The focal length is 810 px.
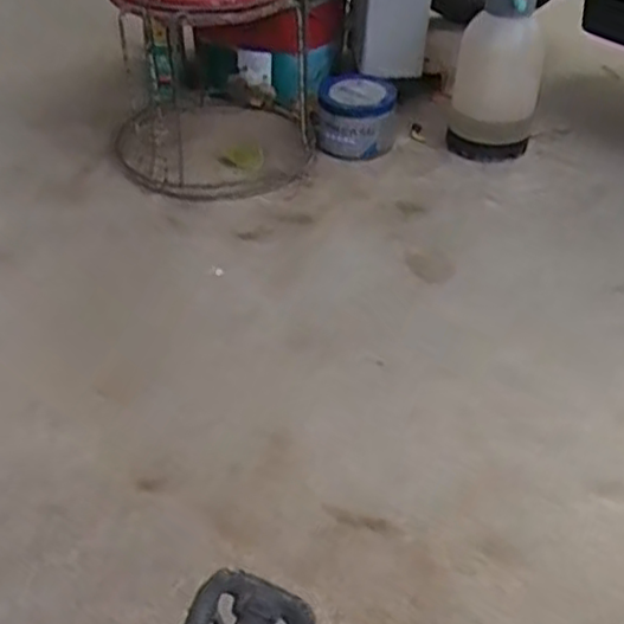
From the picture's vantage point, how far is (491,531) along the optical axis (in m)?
0.78

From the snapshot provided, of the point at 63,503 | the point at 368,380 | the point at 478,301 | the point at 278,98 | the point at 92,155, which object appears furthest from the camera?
the point at 278,98

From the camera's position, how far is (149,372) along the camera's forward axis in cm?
93.3

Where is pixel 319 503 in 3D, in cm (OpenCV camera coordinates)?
(0.7, 18.7, 78.6)

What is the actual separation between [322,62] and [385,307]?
0.54m

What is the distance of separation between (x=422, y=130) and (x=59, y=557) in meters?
0.91

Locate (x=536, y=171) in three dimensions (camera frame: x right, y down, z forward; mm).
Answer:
(341, -214, 1248)

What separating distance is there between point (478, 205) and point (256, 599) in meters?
0.83

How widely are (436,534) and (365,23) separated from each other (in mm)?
878

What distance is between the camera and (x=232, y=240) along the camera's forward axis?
1.12m

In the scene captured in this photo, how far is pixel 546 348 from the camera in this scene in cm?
97.7

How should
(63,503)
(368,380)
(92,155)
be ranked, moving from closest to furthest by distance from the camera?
(63,503), (368,380), (92,155)

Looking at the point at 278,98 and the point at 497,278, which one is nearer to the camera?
the point at 497,278

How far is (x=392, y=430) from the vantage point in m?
0.86

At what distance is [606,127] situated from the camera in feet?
4.49

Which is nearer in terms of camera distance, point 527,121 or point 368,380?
point 368,380

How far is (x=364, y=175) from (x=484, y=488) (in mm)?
577

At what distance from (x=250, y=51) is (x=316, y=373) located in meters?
0.69

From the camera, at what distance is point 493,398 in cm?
91.4

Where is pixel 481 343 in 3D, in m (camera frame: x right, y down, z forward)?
(0.202, 0.038, 0.977)

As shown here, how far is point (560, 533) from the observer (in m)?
0.78

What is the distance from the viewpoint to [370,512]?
0.78 metres
